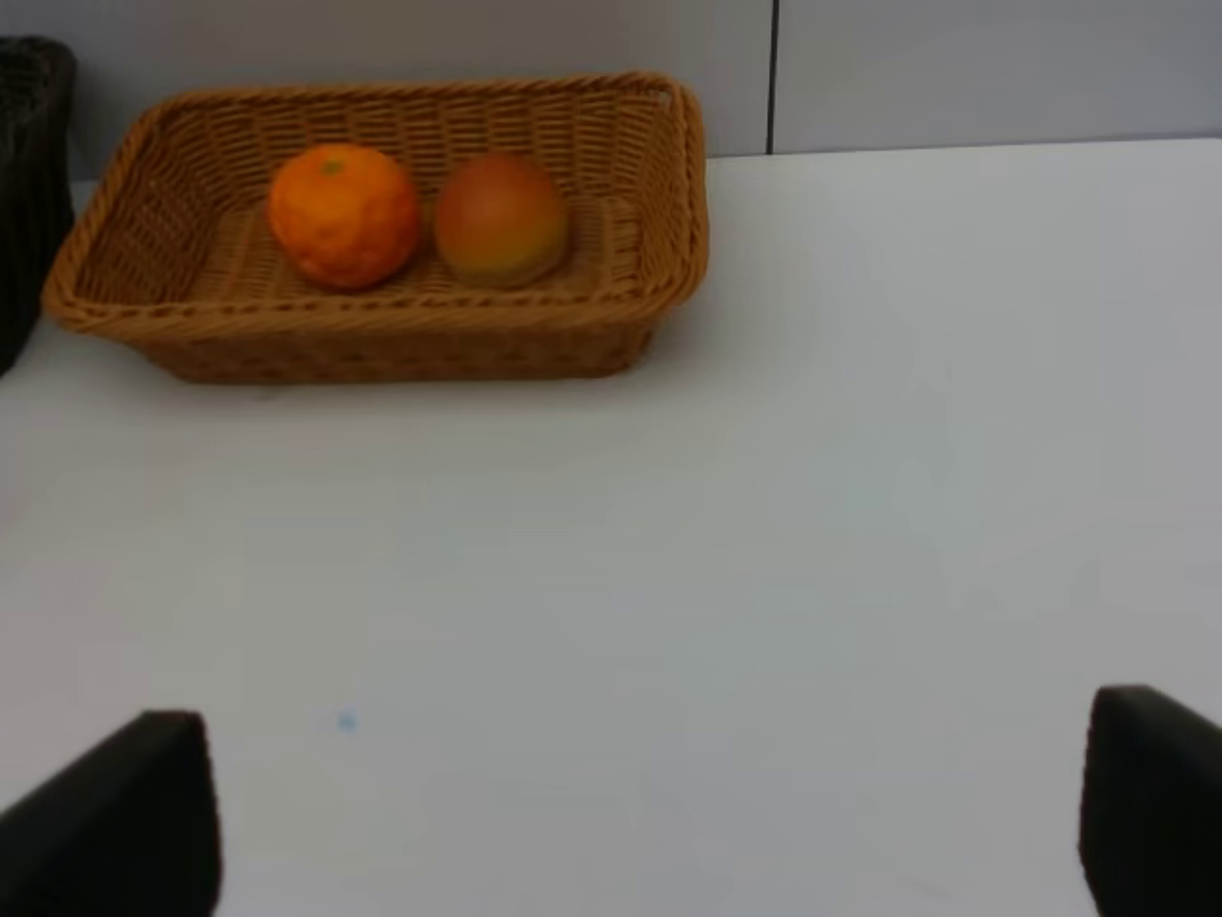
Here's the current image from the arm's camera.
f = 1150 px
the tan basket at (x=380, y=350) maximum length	30.0 centimeters
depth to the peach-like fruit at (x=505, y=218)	56.4 centimeters
